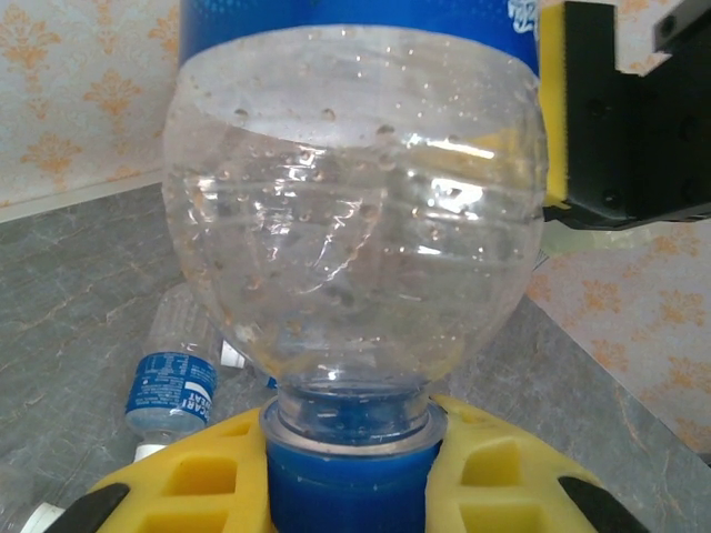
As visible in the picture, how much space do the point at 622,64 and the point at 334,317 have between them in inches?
23.16

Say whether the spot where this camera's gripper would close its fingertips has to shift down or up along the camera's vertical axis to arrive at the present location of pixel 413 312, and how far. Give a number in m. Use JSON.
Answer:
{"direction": "up", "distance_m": 0.029}

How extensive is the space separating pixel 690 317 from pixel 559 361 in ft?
0.547

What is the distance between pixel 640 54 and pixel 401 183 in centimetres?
57.4

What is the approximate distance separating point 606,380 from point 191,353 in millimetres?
508

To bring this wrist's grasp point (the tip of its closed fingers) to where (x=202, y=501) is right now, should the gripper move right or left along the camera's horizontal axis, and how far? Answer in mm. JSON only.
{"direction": "left", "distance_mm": 21}

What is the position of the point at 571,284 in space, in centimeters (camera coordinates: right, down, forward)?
(32.4, 2.5, 63.6)

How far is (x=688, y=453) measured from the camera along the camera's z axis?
524 millimetres

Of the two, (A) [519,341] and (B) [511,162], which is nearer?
(B) [511,162]

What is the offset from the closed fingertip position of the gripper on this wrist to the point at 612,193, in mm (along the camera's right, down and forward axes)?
(74, -56, 30)

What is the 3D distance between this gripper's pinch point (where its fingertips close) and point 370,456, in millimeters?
33

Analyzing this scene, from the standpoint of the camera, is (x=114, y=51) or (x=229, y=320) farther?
(x=114, y=51)

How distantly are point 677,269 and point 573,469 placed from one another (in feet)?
1.941

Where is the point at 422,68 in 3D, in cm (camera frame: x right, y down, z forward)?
(0.9, -2.6, 5.6)

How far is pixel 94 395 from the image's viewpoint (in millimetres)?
369

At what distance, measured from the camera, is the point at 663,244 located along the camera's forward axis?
1.741ft

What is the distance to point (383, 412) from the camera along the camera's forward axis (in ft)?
0.212

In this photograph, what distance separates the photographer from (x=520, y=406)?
49.3 cm

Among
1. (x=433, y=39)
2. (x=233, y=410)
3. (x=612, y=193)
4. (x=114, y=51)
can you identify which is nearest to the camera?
(x=433, y=39)

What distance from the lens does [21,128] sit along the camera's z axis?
17.10 inches

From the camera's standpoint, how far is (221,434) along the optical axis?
77 millimetres

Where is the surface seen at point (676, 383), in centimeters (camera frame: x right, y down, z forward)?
(43.5, 15.5, 57.7)

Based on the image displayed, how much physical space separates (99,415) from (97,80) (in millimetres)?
335

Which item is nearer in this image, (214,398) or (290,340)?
(290,340)

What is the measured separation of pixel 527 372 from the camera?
527 millimetres

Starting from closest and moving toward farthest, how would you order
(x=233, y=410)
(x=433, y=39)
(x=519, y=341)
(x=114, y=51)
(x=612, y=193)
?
1. (x=433, y=39)
2. (x=612, y=193)
3. (x=233, y=410)
4. (x=114, y=51)
5. (x=519, y=341)

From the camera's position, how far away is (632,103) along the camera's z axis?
4.93 inches
